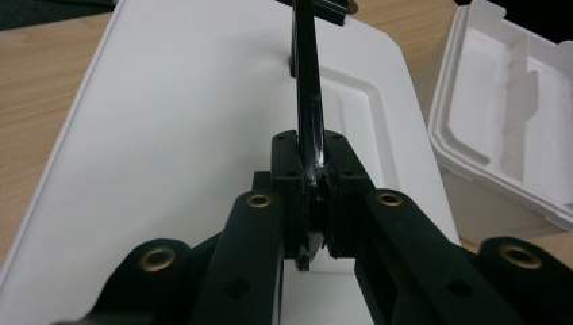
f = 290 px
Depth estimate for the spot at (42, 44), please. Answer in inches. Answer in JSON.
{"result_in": 14}

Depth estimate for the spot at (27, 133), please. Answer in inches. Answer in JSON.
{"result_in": 12}

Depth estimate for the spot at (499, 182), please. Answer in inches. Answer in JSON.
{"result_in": 10}

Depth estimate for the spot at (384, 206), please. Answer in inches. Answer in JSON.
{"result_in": 3}

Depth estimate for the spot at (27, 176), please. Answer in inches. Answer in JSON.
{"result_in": 12}

